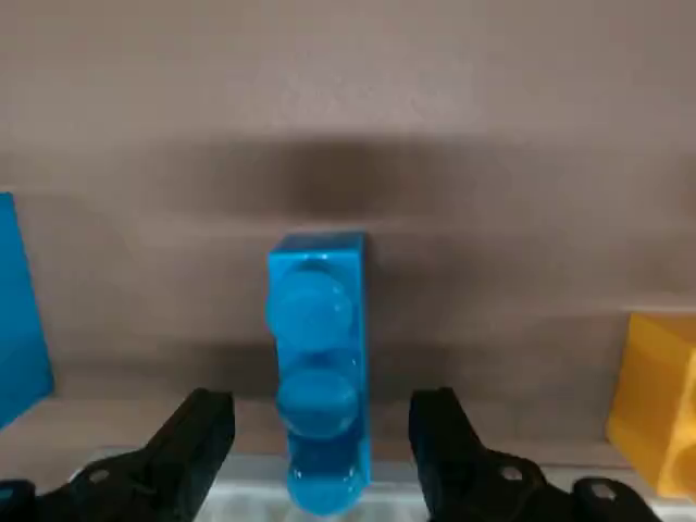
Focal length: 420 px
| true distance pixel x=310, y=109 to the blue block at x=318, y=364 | 9.7 centimetres |
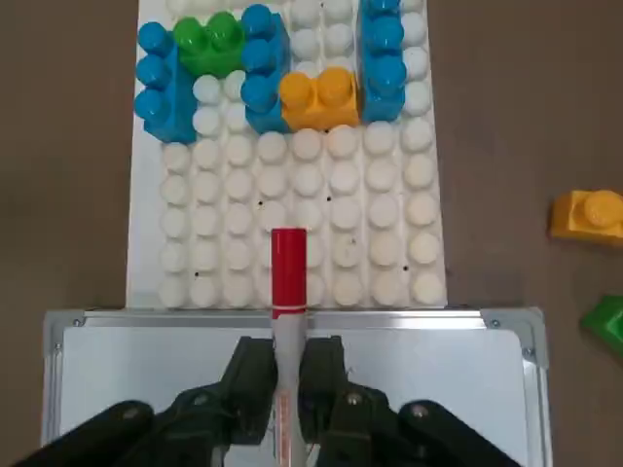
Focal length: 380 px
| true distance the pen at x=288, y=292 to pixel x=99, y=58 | 42.6 centimetres |
